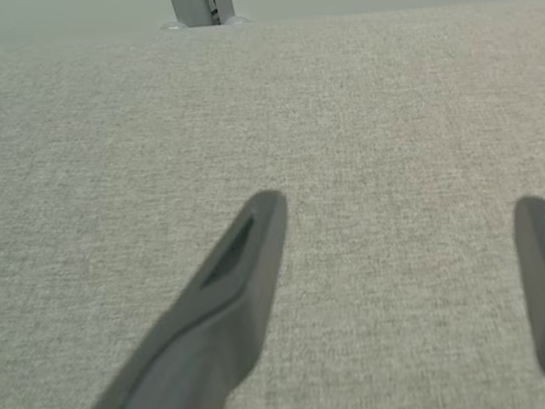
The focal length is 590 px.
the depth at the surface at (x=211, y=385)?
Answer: About 3.1in.
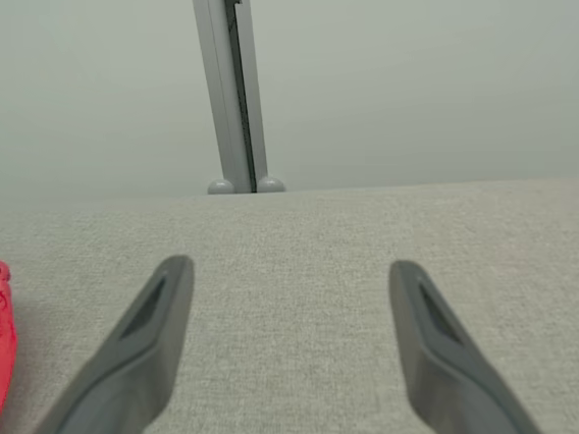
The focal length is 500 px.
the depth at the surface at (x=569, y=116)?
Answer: About 24.1in.
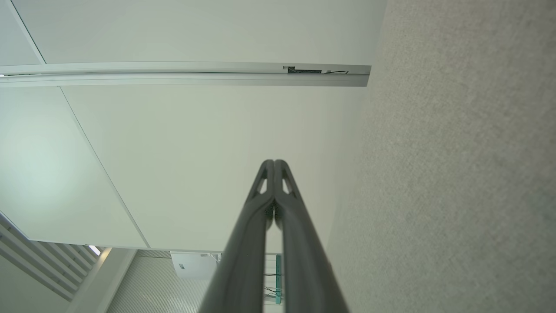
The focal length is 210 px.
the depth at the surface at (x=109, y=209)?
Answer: About 40.9in.
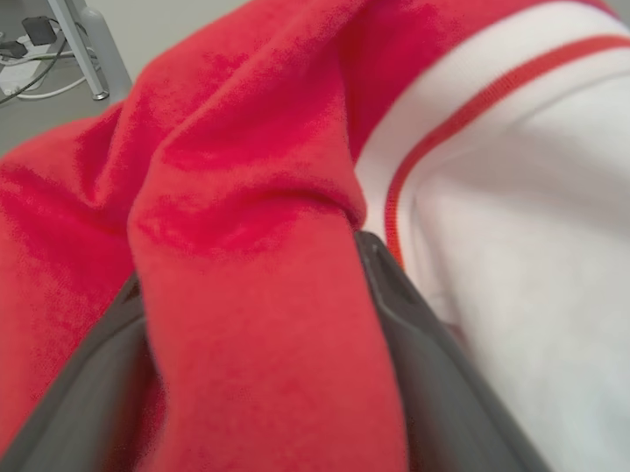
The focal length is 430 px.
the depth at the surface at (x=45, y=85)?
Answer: About 37.2in.
